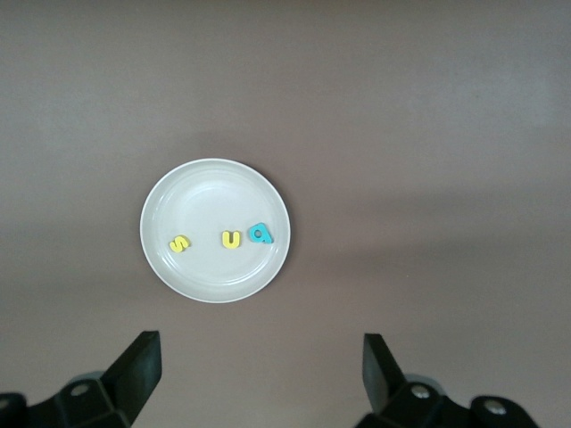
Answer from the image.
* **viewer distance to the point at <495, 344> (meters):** 0.530
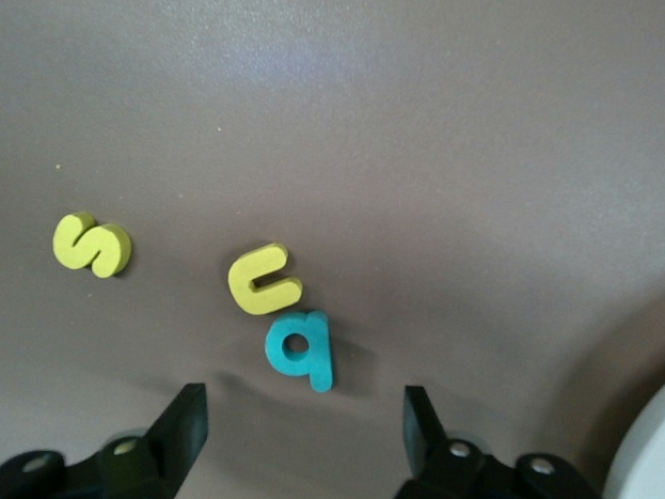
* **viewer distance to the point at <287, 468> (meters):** 0.180
